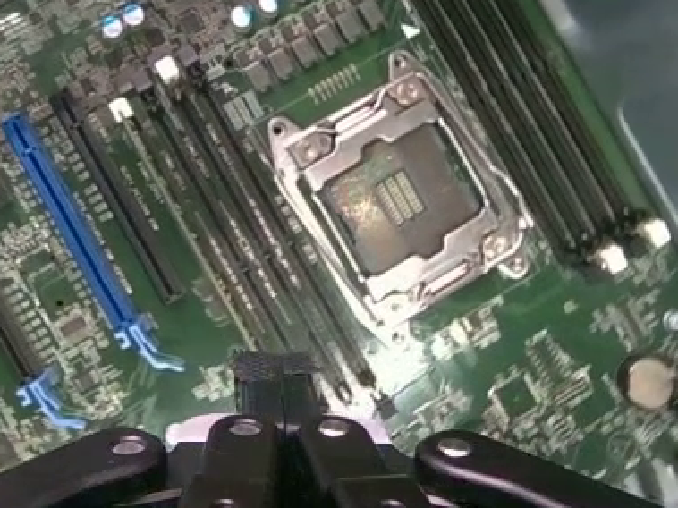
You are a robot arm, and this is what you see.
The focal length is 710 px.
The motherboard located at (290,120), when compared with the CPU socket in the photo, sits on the left.
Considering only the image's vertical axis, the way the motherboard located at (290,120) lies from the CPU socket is up.
